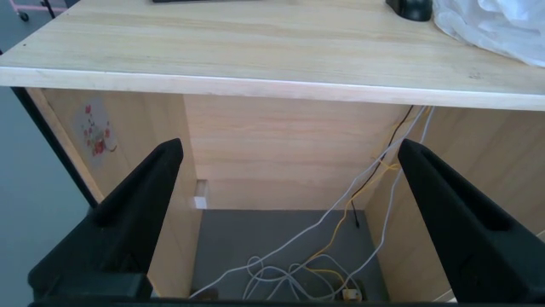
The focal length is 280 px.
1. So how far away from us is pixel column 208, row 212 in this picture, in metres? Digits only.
1.170
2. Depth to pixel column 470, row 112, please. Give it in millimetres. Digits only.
684
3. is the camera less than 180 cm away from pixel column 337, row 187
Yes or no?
yes
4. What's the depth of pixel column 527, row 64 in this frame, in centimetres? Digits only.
31.9
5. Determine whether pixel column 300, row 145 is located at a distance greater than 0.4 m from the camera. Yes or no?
yes
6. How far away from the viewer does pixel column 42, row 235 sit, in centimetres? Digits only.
109.2
